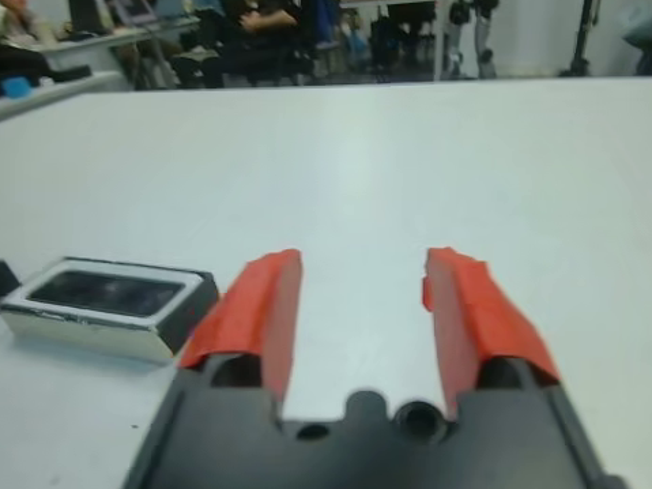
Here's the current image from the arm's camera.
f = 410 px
depth of the point at (365, 225): 26.8 cm
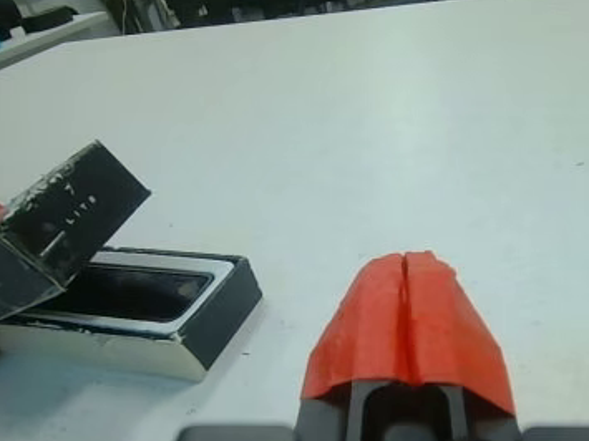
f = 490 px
depth of the point at (541, 370): 13.2 cm
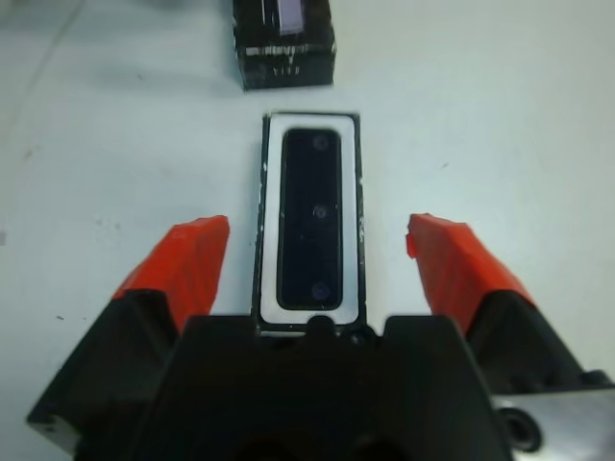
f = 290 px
depth of the point at (515, 223): 15.8 cm
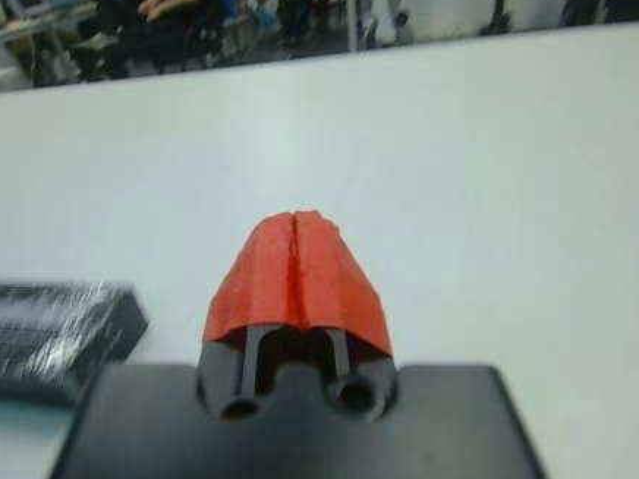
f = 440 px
depth of the point at (443, 126): 33.9 cm
